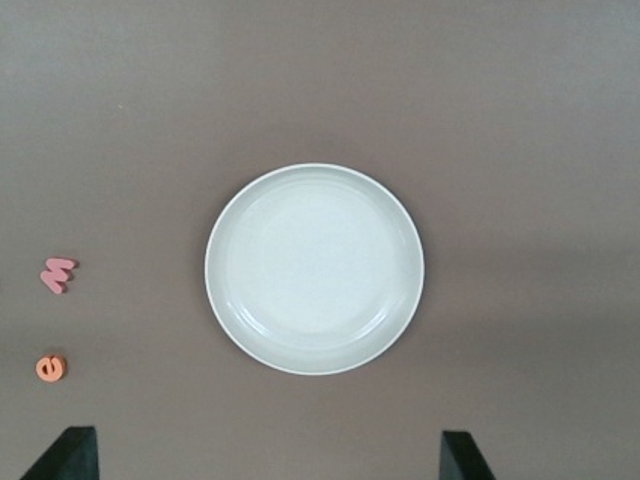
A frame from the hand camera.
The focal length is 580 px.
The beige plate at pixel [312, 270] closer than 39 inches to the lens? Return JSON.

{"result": true}

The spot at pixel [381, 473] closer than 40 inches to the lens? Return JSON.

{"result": true}

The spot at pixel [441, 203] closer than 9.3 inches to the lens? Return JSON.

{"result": false}

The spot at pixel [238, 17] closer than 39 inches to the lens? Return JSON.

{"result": true}

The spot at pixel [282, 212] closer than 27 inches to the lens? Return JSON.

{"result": true}

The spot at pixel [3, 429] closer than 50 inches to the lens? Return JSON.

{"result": true}

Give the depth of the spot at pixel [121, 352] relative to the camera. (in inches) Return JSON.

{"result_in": 22.4}

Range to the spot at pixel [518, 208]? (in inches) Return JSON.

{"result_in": 21.4}

